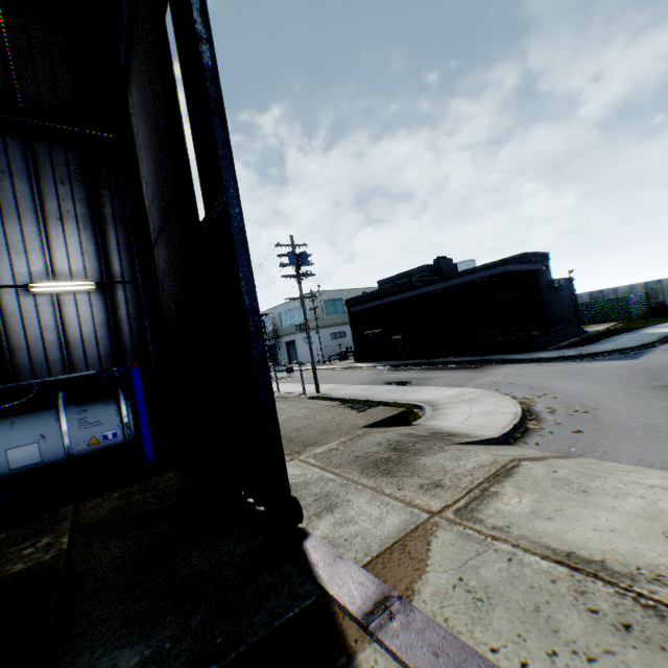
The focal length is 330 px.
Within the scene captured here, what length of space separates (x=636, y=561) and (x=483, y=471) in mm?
2496

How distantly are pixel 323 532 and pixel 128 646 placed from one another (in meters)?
2.42

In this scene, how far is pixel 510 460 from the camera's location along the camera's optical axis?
238 inches

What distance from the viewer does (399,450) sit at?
7.50m

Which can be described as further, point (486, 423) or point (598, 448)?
point (486, 423)

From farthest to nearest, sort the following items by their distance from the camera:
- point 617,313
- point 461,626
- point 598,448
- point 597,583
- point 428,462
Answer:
point 617,313
point 598,448
point 428,462
point 597,583
point 461,626

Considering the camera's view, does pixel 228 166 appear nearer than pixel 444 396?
Yes

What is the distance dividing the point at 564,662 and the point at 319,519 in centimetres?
332

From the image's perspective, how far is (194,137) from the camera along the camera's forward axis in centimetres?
577

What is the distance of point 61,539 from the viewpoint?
6.05 meters

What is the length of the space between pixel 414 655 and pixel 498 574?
1308 millimetres

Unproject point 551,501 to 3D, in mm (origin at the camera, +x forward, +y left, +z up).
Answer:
(4617, -3008, -2316)

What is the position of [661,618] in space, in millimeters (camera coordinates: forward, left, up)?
(2760, -2704, -2350)

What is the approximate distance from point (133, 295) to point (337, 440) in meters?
9.42

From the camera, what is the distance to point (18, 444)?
8.12 metres

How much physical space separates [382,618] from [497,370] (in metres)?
18.3

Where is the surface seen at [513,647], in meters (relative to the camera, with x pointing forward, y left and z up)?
(2.73, -1.46, -2.57)

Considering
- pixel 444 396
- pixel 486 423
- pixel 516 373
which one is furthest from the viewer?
pixel 516 373

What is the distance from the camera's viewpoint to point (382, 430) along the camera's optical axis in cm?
947

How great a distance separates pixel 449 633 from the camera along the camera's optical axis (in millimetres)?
2902

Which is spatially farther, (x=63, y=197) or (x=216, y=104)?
(x=63, y=197)

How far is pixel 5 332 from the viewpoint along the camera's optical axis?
1054cm

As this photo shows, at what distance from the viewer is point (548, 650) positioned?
266cm
